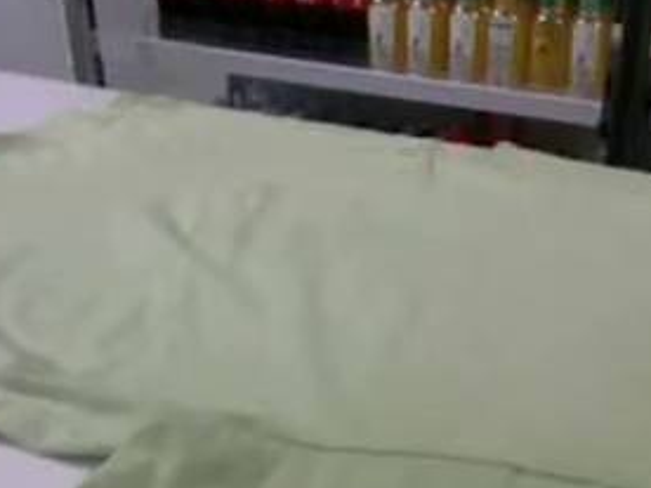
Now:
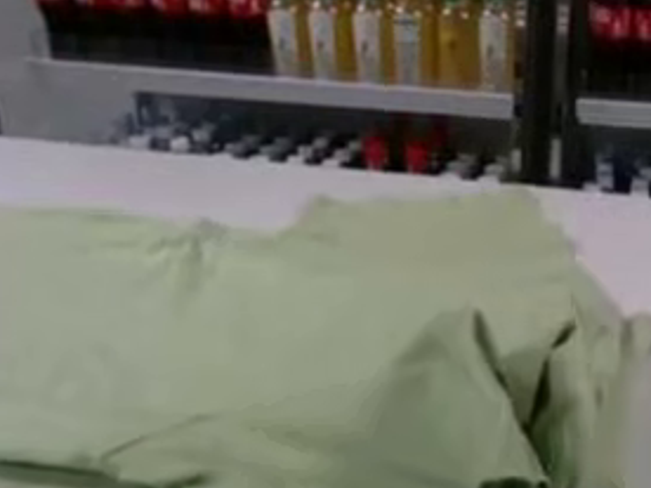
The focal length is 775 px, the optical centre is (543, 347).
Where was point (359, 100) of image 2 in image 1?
[446, 97]
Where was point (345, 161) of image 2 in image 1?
hidden
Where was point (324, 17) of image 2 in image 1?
[422, 15]
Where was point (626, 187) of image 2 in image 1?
out of view
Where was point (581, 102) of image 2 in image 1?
out of view
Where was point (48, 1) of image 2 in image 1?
out of view
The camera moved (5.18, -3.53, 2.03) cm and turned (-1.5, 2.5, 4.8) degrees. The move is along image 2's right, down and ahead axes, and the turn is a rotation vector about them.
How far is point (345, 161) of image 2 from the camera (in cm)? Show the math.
Match in image 1: hidden, so can't triangulate
Depth ~ 144.0 cm
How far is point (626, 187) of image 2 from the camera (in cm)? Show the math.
Match in image 1: out of view, so can't triangulate
Depth ~ 142.2 cm
